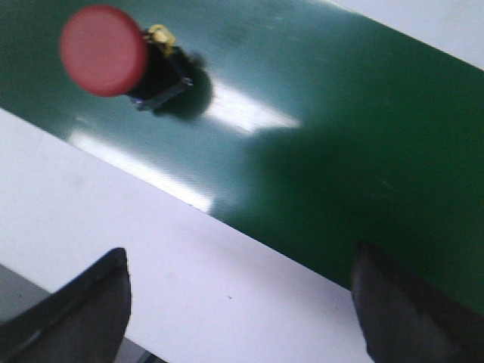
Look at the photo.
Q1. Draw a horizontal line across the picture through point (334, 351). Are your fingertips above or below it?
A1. Above

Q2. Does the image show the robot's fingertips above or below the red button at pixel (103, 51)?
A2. Below

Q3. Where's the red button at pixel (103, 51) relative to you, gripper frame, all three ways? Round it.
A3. Left 5 centimeters, up 6 centimeters, forward 5 centimeters

